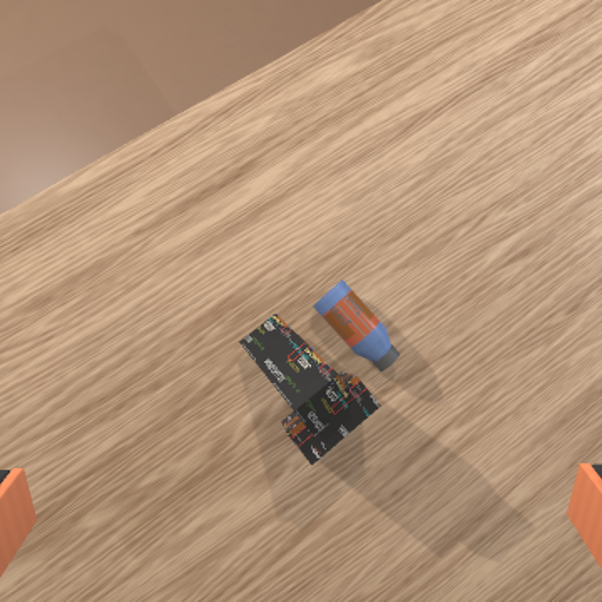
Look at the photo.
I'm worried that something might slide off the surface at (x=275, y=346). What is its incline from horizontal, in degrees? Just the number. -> 53
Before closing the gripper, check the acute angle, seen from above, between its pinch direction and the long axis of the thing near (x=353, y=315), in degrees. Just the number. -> 48
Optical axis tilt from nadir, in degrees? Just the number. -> 8
